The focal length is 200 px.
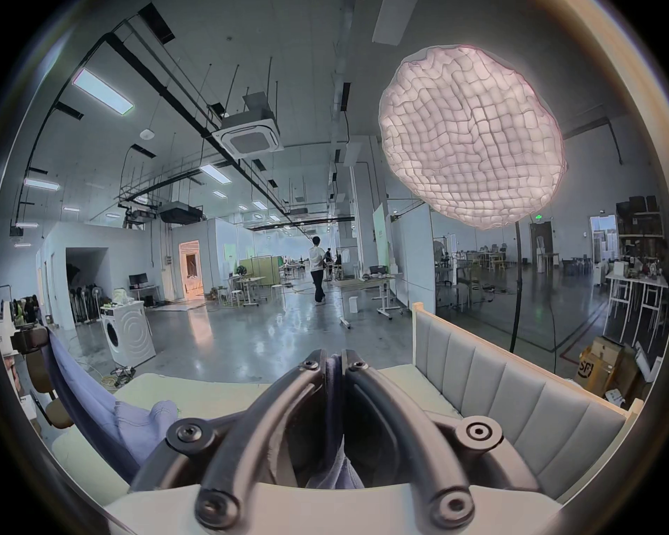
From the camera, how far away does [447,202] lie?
0.861 m

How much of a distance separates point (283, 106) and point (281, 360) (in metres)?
5.573

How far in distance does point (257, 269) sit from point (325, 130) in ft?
16.748

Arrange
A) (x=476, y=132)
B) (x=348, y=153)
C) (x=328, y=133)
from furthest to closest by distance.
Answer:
(x=328, y=133), (x=348, y=153), (x=476, y=132)

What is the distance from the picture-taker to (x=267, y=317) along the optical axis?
161.85 inches

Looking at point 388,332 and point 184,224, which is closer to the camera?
point 388,332

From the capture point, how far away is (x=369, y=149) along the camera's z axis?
5915mm

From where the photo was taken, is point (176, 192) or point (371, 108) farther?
point (176, 192)

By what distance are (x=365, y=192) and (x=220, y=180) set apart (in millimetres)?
4296

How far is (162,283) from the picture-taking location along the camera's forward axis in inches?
216.75

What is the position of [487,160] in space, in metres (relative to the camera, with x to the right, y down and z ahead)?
(0.594, -0.418, 0.546)

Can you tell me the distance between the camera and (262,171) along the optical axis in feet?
23.466

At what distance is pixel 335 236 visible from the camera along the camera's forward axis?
24.874 ft

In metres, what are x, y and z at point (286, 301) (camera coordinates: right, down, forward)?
(-1.345, 0.962, 5.421)

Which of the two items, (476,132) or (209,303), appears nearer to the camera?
(476,132)

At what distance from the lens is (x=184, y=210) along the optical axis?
211.59 inches

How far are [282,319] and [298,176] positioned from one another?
6241mm

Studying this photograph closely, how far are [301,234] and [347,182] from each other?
8.679 ft

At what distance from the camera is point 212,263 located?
6.347 metres

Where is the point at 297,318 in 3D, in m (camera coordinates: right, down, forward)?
(-0.753, 1.040, 3.946)

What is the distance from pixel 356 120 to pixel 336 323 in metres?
5.545

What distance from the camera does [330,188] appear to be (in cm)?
763.8

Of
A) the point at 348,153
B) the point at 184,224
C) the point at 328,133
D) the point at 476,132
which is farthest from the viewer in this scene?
the point at 184,224
